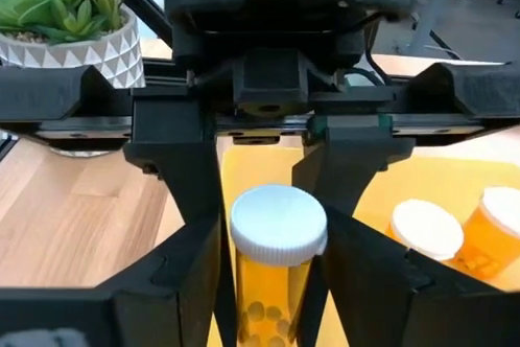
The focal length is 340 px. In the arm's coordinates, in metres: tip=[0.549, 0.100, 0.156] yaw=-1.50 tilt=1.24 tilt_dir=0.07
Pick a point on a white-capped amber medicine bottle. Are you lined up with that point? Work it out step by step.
White-capped amber medicine bottle: pixel (279, 216)
Going straight down, the gripper lands at: (268, 218)
Error right in the image: about 0.001 m
Error up in the image: about -0.012 m
Image right, in the arm's axes = (cos(yaw), sin(yaw)) = (cos(-1.50), sin(-1.50)) = (0.071, -0.997)
Image up, in the arm's axes = (-sin(yaw), cos(yaw)) = (0.997, 0.071)
Move = error right * image right + error up * image up = 0.001 * (0.071, -0.997) + (-0.012) * (0.997, 0.071) = (-0.012, -0.002) m
New position = tip + move = (0.549, 0.100) + (-0.012, -0.002) = (0.537, 0.098) m
Length of the move = sqrt((-0.012)^2 + (-0.002)^2) = 0.012 m
Lined up (within 0.02 m)? 0.012 < 0.02, so yes
